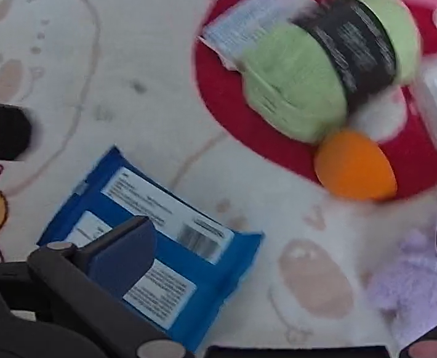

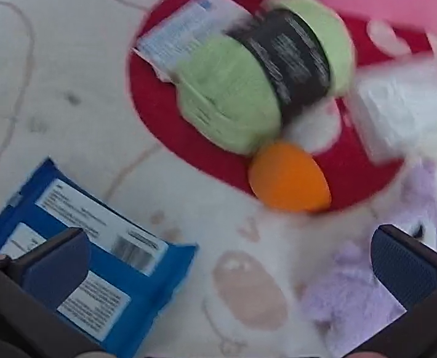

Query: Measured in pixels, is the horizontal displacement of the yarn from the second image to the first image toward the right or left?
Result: Right.
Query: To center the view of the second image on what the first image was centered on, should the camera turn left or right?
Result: Left.
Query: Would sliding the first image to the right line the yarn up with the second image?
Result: No.
